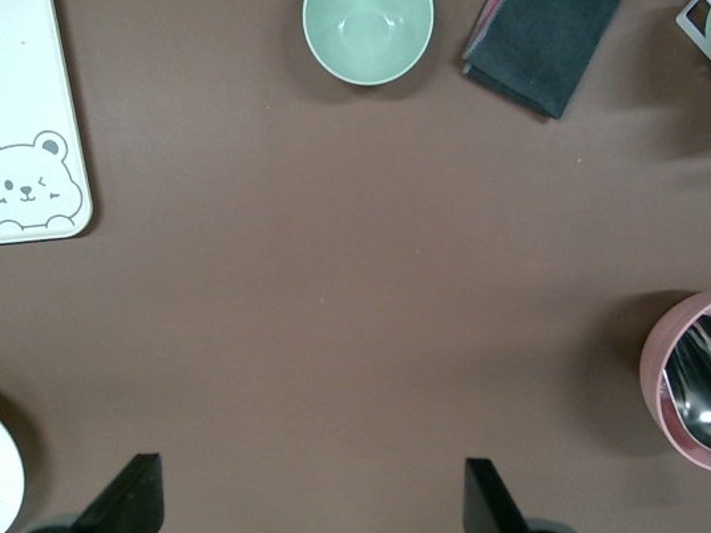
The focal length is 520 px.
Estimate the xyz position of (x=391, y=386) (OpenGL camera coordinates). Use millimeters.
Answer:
(41, -136, -583)

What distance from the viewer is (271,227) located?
0.552 metres

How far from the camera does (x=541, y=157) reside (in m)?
0.545

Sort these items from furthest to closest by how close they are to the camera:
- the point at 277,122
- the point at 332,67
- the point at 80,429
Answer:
the point at 80,429 > the point at 277,122 > the point at 332,67

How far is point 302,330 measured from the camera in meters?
0.571

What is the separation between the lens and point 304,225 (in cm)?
55.2

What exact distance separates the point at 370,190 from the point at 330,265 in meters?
0.090

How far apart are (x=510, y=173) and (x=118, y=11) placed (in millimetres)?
431

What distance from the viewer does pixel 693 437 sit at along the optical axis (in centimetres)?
51.7

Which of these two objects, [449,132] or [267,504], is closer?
[449,132]

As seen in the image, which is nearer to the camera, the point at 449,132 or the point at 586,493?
the point at 449,132

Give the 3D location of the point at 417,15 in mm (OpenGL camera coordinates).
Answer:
(59, 236, -489)

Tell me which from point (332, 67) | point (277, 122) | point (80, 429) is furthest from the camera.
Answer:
point (80, 429)

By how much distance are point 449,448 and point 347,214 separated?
297mm

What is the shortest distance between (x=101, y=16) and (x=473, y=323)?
50.0 cm

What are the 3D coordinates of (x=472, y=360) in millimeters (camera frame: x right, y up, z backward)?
(132, -107, -579)

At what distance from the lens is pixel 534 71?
51.3 centimetres

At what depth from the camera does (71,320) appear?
56.5 cm

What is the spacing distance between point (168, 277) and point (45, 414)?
222 mm

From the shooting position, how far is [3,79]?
0.521m

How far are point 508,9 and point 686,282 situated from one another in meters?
0.351

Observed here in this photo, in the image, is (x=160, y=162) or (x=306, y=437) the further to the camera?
(x=306, y=437)

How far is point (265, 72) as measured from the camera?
1.730 feet
